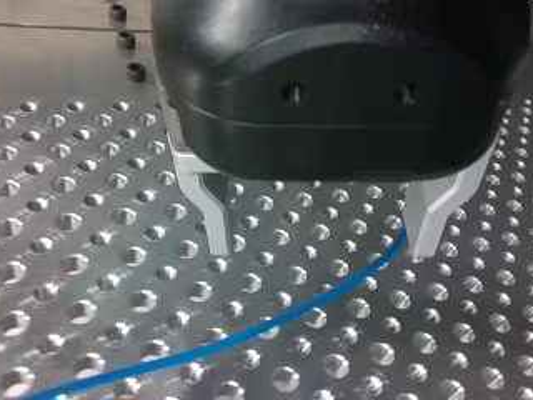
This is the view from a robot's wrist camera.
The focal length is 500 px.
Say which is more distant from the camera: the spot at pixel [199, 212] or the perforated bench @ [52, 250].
the spot at pixel [199, 212]
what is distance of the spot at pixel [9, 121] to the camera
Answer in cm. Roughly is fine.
23 centimeters
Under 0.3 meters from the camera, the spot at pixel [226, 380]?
yes
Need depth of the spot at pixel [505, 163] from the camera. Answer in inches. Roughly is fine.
12 inches
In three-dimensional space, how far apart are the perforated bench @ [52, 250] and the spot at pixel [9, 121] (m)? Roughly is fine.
0.08 meters
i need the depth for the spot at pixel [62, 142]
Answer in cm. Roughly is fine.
22 centimeters
